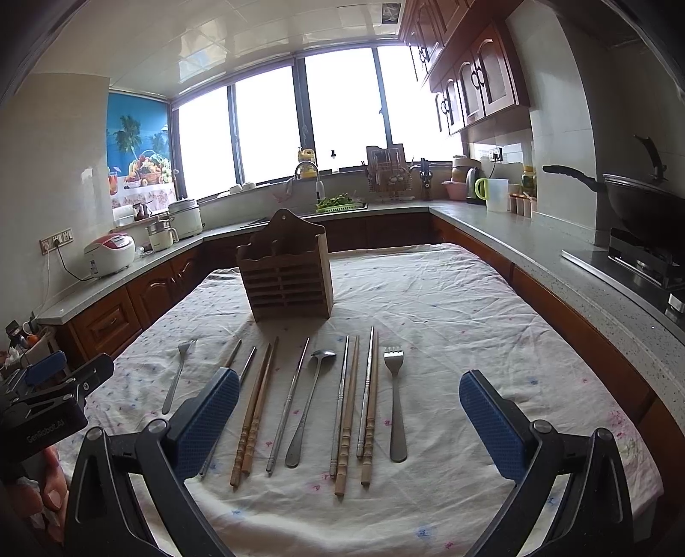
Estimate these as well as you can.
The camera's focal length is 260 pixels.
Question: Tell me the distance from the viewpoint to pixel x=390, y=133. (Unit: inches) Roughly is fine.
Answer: The camera is 72 in from pixel x=390, y=133.

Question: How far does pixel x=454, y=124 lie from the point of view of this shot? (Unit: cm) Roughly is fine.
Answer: Its depth is about 135 cm.

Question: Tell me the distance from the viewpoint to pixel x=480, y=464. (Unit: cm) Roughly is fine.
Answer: I'd say 17 cm.

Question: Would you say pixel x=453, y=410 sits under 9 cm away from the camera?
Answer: No

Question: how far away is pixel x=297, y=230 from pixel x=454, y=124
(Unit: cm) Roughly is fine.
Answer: Roughly 153 cm in a straight line.

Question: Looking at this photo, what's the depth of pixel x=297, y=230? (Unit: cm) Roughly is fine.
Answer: Roughly 45 cm.

